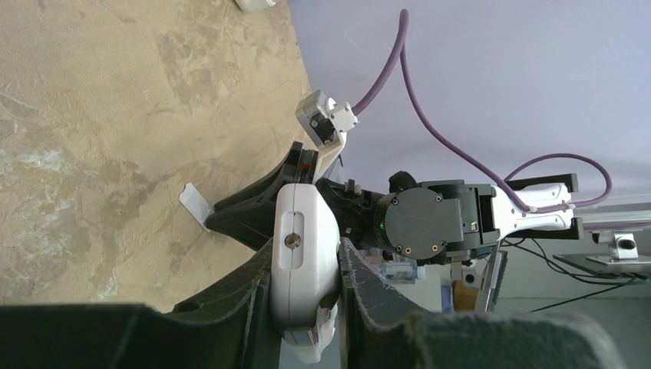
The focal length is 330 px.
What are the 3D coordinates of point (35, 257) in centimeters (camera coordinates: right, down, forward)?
(-18.5, 4.4, 20.4)

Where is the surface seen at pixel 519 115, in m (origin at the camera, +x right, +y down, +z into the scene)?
(0.408, -0.155, 0.707)

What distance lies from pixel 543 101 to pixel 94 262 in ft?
2.609

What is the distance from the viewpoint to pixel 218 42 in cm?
40.7

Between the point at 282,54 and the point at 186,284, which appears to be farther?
the point at 282,54

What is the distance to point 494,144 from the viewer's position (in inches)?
29.64

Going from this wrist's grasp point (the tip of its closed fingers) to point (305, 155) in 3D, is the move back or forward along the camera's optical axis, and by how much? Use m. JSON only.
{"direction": "forward", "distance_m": 0.171}

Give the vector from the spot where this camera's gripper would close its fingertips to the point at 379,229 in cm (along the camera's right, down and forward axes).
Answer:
(4.9, 1.1, 12.7)

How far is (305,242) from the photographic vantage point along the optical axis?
10.2cm

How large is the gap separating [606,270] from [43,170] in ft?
3.014

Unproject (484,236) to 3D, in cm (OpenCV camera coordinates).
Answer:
(16.3, 5.2, 34.7)

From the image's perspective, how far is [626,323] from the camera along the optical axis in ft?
6.774

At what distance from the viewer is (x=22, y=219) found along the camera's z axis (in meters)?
0.200

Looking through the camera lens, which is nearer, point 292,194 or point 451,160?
point 292,194

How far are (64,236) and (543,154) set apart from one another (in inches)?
33.50

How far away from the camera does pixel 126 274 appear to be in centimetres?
26.0

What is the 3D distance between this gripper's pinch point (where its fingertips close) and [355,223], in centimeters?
17.6

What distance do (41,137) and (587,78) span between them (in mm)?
838

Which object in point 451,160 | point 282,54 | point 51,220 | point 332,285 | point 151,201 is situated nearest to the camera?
point 332,285

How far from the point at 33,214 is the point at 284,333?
20.3cm

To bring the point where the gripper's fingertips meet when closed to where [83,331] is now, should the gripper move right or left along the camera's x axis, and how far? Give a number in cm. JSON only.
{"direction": "left", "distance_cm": 1.6}

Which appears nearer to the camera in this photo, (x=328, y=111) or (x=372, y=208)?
(x=328, y=111)

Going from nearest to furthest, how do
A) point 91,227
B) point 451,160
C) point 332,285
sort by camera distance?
point 332,285, point 91,227, point 451,160

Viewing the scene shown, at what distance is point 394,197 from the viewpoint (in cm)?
26.0

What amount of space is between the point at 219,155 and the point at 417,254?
254mm

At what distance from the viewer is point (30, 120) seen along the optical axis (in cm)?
20.9

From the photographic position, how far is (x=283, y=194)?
0.367 ft
